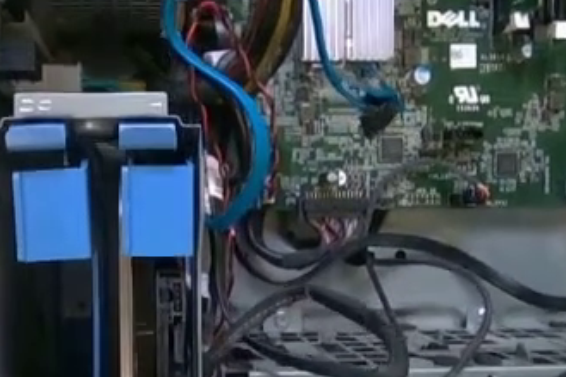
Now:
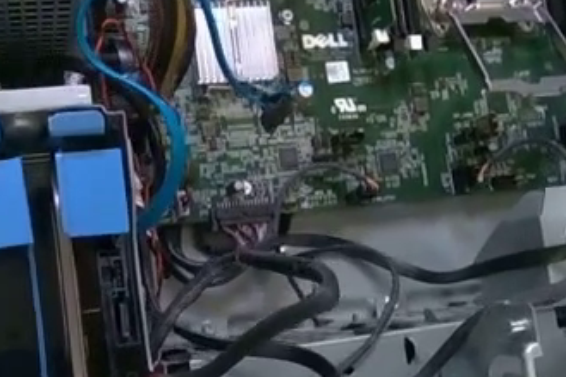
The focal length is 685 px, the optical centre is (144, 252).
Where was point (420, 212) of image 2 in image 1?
[535, 220]
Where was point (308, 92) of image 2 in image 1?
[425, 78]
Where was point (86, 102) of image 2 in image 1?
[161, 112]
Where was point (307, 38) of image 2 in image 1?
[432, 15]
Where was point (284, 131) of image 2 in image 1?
[392, 120]
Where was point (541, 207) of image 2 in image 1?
out of view
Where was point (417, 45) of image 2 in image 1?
[562, 33]
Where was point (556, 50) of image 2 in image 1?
out of view
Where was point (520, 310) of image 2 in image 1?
out of view
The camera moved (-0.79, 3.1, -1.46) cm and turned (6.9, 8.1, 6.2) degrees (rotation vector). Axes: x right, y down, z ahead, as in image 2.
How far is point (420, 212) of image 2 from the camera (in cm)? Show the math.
In image 1: (535, 220)
Lens distortion: small
With the camera's turn undone = (535, 220) rotated by (-6.9, -8.1, -6.2) degrees = (414, 268)
Parallax in y = 268 - 212 = 56 px
Pixels from centre = 268 - 252 = 16 px
Depth = (focal length · move down - pixels from centre · move ahead) / parallax = (685 · 3.1 - 16 · (-1.46)) / 56 = (2123.5 - (-23.36)) / 56 = 2146.86 / 56 = 38.3 cm
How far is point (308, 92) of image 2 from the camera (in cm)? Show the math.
In image 1: (425, 78)
Lens distortion: small
With the camera's turn undone = (425, 78) rotated by (-6.9, -8.1, -6.2) degrees = (298, 147)
Parallax in y = 147 - 92 = 55 px
Pixels from centre = 147 - 252 = -105 px
Depth = (focal length · move down - pixels from centre · move ahead) / parallax = (685 · 3.1 - (-105) · (-1.46)) / 55 = (2123.5 - 153.3) / 55 = 1970.2 / 55 = 35.8 cm
